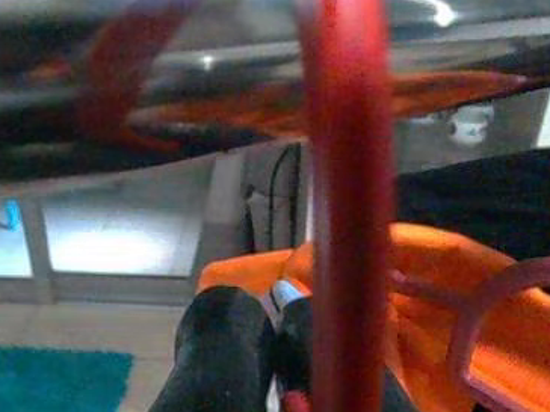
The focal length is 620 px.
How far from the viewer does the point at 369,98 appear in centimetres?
5.8

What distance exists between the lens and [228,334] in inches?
3.03

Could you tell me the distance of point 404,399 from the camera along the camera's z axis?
0.068 m

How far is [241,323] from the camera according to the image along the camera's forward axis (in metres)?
0.080

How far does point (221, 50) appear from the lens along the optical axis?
2.85 inches
